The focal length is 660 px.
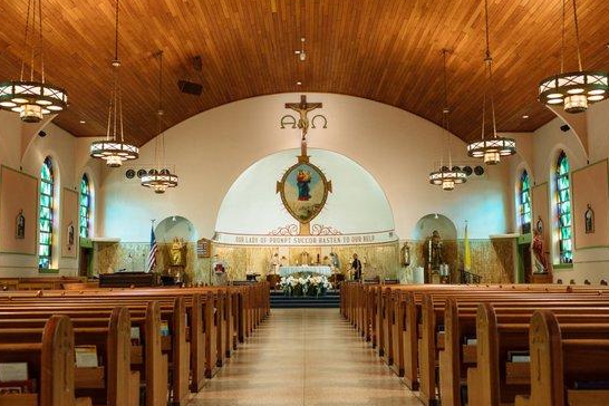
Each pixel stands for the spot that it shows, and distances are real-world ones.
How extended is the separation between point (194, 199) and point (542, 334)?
20123mm

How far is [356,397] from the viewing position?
5877mm

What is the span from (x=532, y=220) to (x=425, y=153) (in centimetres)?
423

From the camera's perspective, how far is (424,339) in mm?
5651

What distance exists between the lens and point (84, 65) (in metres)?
14.8

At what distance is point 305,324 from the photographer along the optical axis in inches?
546

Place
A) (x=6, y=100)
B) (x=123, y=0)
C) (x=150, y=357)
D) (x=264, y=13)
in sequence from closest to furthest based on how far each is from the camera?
(x=150, y=357), (x=6, y=100), (x=123, y=0), (x=264, y=13)

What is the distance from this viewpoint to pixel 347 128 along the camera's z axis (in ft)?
73.4

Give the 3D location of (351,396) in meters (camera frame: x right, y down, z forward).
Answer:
(0.42, 1.73, 5.92)

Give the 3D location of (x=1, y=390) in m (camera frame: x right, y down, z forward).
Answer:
(-1.30, 0.80, 2.84)

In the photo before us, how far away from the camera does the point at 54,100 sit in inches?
346

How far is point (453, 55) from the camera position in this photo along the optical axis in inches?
624

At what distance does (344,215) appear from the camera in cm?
2478

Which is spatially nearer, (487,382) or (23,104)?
(487,382)

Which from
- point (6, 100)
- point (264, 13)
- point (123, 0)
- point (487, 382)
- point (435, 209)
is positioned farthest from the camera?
point (435, 209)

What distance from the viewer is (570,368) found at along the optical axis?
9.04 ft

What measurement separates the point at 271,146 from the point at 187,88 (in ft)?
17.2

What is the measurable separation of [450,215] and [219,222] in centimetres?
781

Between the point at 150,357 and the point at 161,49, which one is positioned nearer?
the point at 150,357

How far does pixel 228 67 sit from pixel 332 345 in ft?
34.6

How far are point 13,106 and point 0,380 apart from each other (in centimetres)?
697

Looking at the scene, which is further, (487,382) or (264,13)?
(264,13)

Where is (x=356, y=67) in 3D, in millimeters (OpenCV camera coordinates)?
(1481, -3868, 19006)
